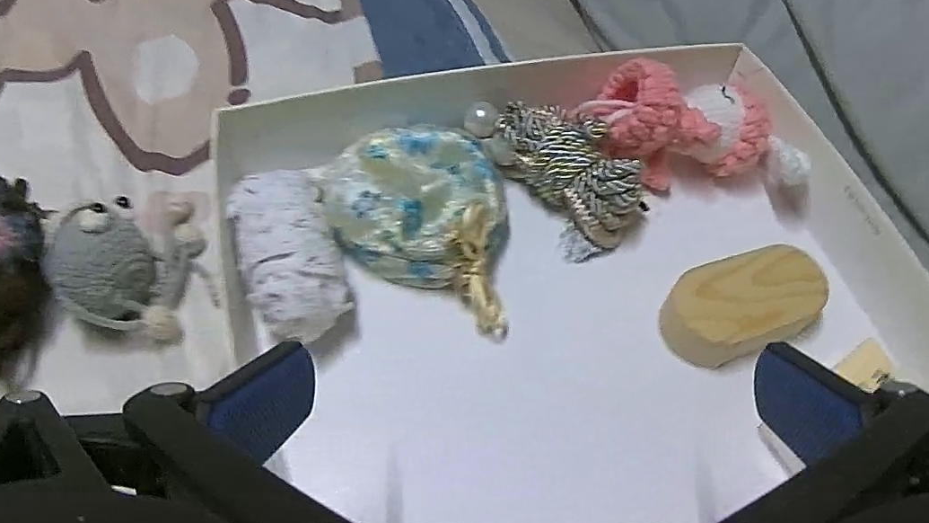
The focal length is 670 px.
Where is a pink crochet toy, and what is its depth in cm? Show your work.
Position in the image: (717, 126)
Opposite edges: (583, 105), (809, 168)
Size in pixels = sqrt((809 - 583)^2 + (168 - 105)^2) = 235 px
True size: about 12.9 cm
Depth = focal length * true size / size in pixels = 670 * 12.9 / 235 = 36.8 cm
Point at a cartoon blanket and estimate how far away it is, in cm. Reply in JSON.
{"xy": [74, 32], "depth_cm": 35.7}
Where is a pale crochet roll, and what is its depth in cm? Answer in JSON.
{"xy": [289, 260], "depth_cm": 25.0}
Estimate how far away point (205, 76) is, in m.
0.357
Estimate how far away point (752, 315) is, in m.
0.297
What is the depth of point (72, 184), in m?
0.295
